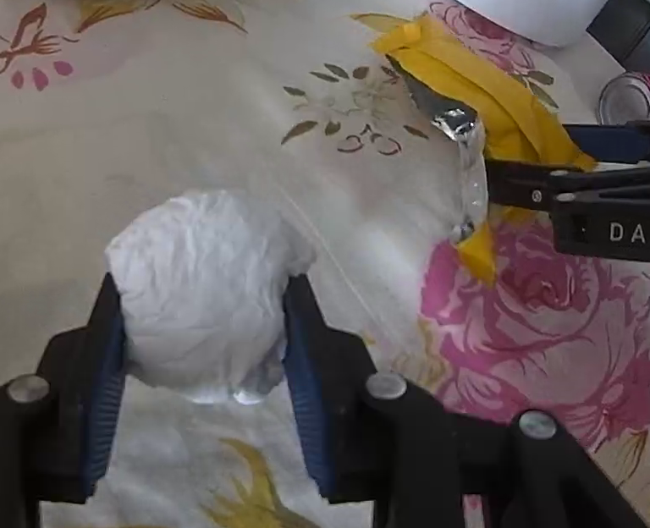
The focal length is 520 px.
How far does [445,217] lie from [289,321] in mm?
136

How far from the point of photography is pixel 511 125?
0.22m

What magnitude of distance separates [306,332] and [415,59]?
7.14 inches

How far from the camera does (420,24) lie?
0.843ft

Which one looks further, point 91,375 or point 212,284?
point 212,284

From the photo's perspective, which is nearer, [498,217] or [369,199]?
[369,199]

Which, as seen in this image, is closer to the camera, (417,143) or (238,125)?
(238,125)

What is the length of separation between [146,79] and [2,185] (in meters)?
0.08

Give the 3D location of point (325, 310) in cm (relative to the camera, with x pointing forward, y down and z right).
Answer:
(18.7, 1.7, 0.0)

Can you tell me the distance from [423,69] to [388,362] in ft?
0.45

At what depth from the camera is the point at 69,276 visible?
154 millimetres

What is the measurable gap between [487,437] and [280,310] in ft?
0.18

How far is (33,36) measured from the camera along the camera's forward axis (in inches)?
7.42

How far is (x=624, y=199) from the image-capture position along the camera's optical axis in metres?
0.15

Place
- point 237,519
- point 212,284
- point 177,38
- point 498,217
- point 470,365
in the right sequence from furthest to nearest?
point 498,217 > point 177,38 > point 470,365 > point 237,519 > point 212,284

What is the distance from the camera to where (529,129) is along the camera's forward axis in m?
0.22

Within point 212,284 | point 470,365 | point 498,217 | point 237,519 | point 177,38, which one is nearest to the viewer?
point 212,284

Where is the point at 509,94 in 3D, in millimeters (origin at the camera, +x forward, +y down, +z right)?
(225, -74, 90)

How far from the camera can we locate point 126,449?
5.47 inches

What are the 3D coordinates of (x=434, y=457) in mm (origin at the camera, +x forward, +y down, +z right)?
(71, 28, 17)

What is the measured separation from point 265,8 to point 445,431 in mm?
241

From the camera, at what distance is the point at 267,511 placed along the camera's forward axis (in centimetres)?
14.8

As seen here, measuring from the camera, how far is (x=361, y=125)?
0.772ft
